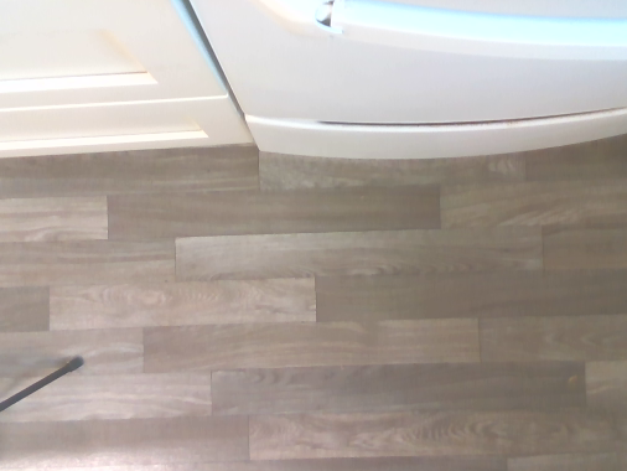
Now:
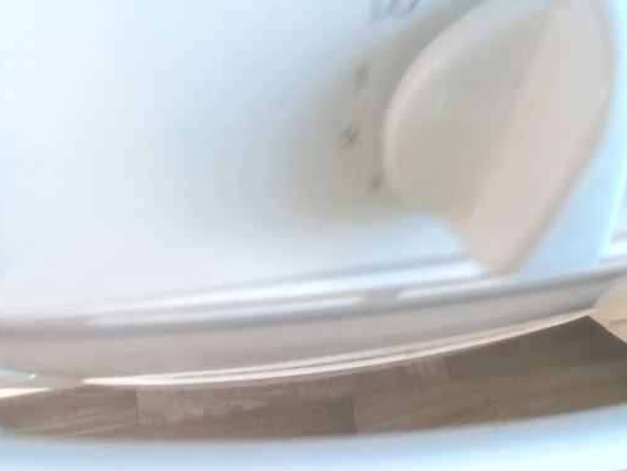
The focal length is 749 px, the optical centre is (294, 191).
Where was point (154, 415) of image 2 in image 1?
[273, 183]
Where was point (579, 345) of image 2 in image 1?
out of view
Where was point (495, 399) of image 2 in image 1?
[563, 199]
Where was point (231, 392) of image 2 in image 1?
[337, 171]
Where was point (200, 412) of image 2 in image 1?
[310, 184]
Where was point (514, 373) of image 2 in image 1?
[584, 179]
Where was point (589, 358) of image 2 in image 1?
out of view
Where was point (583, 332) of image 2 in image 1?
out of view
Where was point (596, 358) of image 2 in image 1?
out of view
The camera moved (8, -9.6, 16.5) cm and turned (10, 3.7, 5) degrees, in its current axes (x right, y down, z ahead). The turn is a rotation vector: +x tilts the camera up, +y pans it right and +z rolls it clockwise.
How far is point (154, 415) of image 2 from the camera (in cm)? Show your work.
Same point in image 1: (273, 183)
Lens distortion: small
With the camera's turn undone = (273, 183) rotated by (-10, -3.7, -5) degrees = (229, 319)
Disparity in y = 319 - 415 = -96 px
Pixels from centre = 319 - 191 = 128 px
Depth = (focal length * move down - pixels from centre * move ahead) / disparity = (749 * (-9.6) - 128 * 16.5) / (-96) = (-7190.4 - 2112) / (-96) = -9302.4 / (-96) = 96.9 cm
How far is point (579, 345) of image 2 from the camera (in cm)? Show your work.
Same point in image 1: out of view, so can't triangulate
Depth: about 103.8 cm
